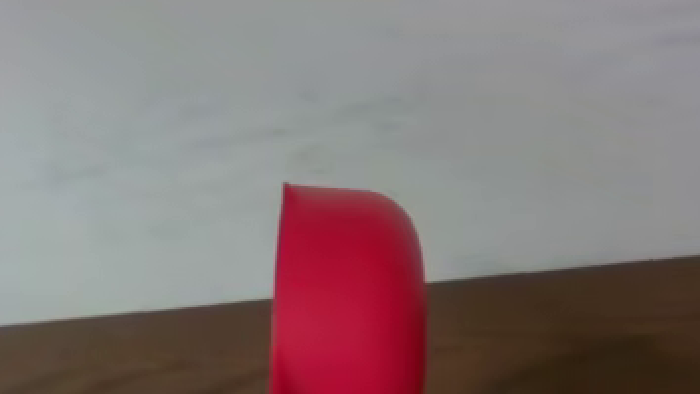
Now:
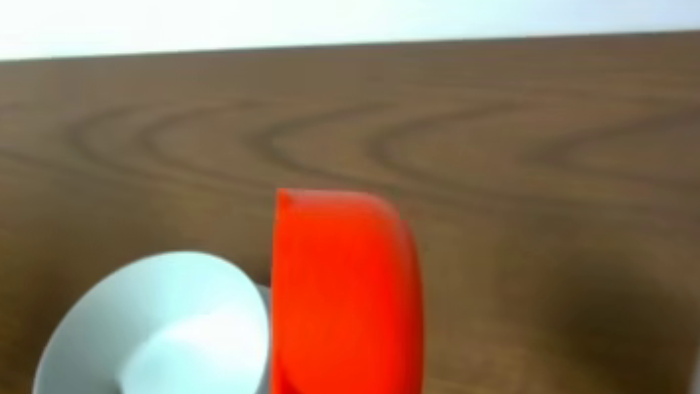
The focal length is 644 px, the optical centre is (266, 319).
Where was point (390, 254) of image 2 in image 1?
moved
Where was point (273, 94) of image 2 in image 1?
[207, 352]
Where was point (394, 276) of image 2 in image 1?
moved
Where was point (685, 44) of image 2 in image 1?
[584, 279]
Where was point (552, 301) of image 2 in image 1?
out of view
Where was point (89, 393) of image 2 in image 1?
out of view
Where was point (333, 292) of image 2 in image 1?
moved
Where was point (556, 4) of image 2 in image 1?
[461, 253]
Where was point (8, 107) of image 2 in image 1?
out of view
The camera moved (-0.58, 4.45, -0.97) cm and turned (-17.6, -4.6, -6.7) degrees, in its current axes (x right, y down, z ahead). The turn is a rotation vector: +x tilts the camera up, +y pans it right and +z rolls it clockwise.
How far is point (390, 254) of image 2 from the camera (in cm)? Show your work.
In image 1: it moved, so can't triangulate
Depth by eye ≈ 9.7 cm
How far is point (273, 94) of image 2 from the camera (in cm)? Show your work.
In image 1: (207, 352)
Lens distortion: small
With the camera's turn undone = (207, 352) rotated by (17.6, 4.6, 6.7) degrees = (266, 147)
Shift in y = 147 - 94 = 53 px
Pixels from centre = 147 - 319 = -172 px
Depth = (focal length * move down - pixels from centre * move ahead) / shift = (644 * 4.45 - (-172) * (-0.97)) / 53 = (2865.8 - 166.84) / 53 = 2698.96 / 53 = 50.9 cm
